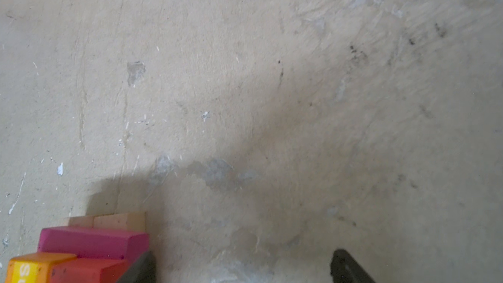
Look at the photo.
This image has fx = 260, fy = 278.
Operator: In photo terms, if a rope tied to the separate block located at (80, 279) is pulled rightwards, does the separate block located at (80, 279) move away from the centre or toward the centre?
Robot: toward the centre
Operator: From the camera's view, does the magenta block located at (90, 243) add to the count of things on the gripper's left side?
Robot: yes
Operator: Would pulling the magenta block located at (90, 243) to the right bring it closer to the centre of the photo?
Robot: yes
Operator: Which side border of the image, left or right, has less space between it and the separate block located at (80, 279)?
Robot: left
